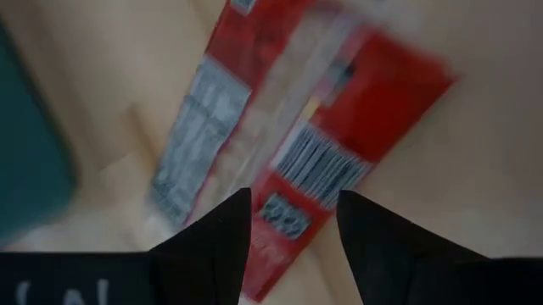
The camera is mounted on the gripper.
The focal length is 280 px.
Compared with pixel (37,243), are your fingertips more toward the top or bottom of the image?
top
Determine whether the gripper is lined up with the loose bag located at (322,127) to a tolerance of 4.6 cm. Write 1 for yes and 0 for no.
1
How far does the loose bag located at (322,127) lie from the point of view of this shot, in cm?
12.0 cm
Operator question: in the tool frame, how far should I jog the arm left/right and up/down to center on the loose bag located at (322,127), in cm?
1.1 cm to the right, then 2.6 cm up
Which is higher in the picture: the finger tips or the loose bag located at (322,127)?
the loose bag located at (322,127)
